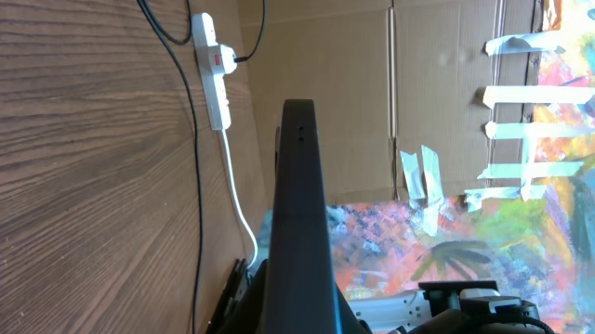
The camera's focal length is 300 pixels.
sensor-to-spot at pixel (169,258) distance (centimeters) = 39
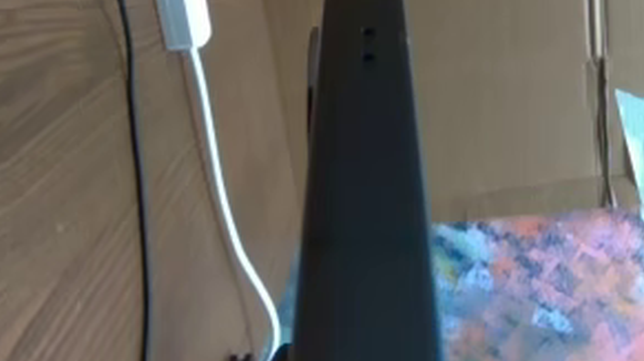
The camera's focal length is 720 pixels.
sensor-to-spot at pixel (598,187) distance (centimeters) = 100
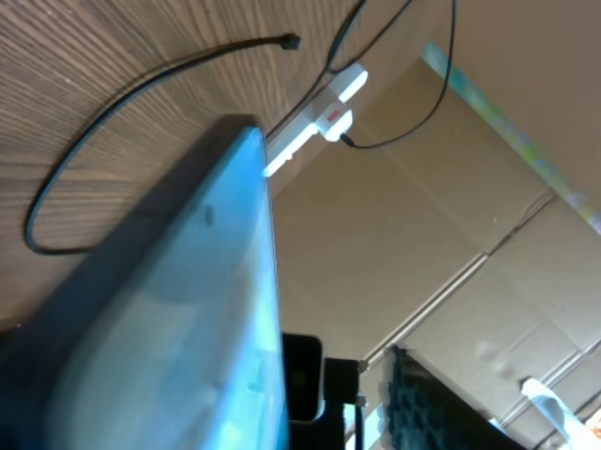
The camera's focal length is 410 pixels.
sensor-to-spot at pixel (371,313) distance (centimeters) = 96
